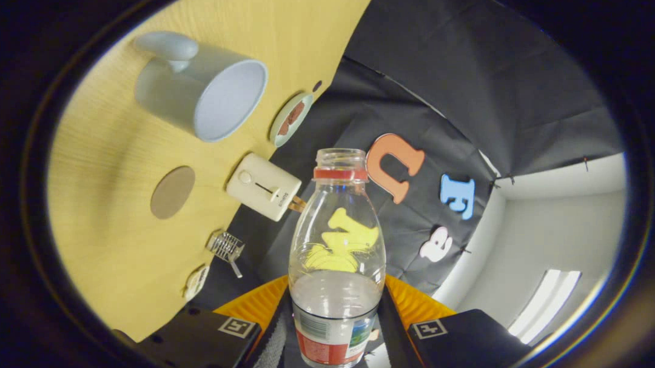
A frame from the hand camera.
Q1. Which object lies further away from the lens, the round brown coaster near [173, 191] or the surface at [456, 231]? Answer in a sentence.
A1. Between the round brown coaster near [173, 191] and the surface at [456, 231], the more distant from the lens is the surface at [456, 231].

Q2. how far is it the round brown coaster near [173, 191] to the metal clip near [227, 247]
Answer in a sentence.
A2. Going straight from the round brown coaster near [173, 191] to the metal clip near [227, 247] covers 37.2 cm.

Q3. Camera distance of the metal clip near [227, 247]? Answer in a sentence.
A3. From the lens, the metal clip near [227, 247] is about 55.4 cm away.

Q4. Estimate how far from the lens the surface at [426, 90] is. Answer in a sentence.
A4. The distance from the camera to the surface at [426, 90] is 81.9 cm.

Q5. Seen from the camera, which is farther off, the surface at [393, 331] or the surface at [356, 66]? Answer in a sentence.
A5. Of the surface at [393, 331] and the surface at [356, 66], the one sitting further away is the surface at [356, 66].

